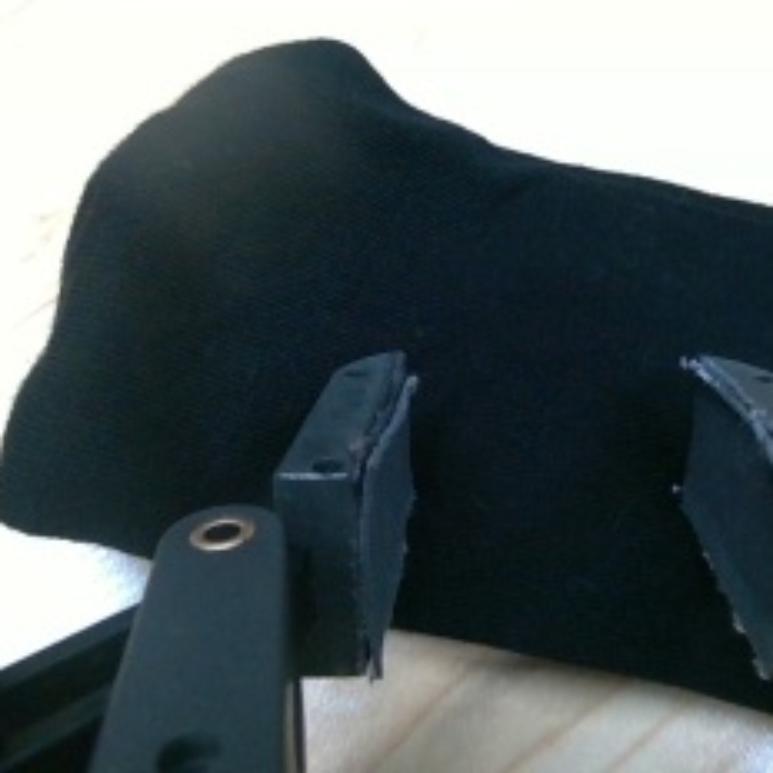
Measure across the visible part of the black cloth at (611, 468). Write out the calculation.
Real size ≈ 7.6 cm
Edge pixels: (572, 662), (669, 185)
Apparent size = sqrt((669 - 572)^2 + (662 - 185)^2) = 487 px
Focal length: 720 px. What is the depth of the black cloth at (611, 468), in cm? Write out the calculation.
Distance = focal length * real size / apparent size = 720 * 7.6 / 487 = 11.2 cm
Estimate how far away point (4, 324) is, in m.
0.121
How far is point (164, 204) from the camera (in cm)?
10.2
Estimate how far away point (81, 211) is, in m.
0.102
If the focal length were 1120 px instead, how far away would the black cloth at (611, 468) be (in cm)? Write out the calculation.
Distance = focal length * real size / apparent size = 1120 * 7.6 / 487 = 17.5 cm
